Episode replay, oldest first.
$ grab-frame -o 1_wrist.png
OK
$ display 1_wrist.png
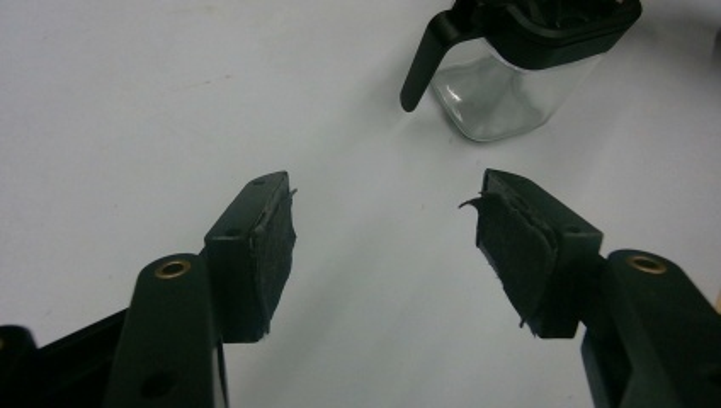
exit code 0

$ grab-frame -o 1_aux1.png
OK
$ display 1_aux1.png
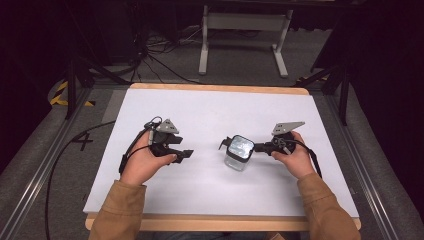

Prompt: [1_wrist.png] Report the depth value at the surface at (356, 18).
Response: approx. 29cm

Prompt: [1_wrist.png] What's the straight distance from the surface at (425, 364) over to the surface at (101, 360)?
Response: approx. 15cm

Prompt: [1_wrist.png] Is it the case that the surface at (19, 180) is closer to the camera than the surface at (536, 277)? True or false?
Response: false

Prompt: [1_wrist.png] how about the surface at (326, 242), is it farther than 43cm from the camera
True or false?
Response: false

